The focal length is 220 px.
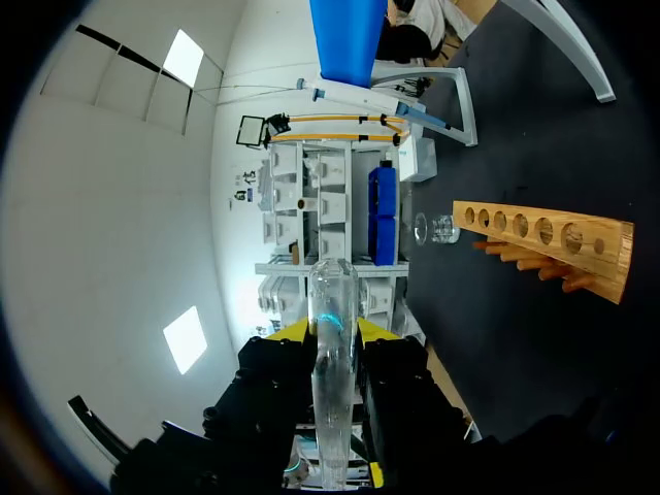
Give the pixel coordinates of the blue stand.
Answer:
(344, 42)

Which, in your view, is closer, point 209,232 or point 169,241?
point 169,241

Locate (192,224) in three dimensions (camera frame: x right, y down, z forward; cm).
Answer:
(-160.1, -18.5, 207.6)

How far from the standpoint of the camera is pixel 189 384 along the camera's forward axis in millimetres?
1654

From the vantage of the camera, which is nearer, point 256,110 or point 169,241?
point 169,241

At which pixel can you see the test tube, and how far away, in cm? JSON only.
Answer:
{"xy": [330, 382], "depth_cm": 10.7}

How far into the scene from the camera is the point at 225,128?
7.353 feet

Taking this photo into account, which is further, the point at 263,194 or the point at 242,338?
the point at 242,338

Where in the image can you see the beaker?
(439, 228)

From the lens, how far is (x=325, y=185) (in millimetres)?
1795

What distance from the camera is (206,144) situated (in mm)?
2178

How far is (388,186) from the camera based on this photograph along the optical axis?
1.73 m

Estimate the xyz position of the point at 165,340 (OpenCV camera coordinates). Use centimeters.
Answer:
(-165.5, 98.1, 148.1)

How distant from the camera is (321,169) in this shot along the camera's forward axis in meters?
1.75

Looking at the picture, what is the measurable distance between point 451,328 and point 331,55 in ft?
1.73

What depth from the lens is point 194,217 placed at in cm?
210.6

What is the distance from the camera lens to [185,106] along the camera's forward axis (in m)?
1.60

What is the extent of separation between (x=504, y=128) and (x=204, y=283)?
2879mm

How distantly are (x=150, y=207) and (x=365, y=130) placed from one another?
2292 mm

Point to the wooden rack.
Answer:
(547, 239)

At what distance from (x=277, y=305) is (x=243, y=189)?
4.581 ft
